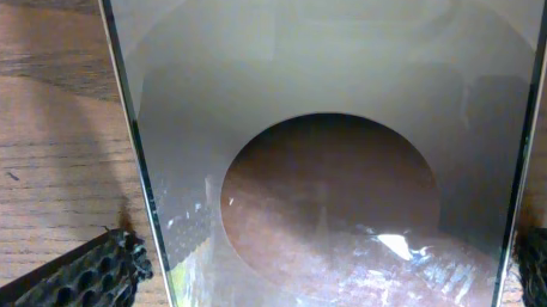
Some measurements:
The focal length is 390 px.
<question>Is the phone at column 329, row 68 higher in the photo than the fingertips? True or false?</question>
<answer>True</answer>
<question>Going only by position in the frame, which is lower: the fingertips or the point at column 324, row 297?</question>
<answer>The point at column 324, row 297</answer>
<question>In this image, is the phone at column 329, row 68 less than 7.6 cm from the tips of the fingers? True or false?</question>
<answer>True</answer>
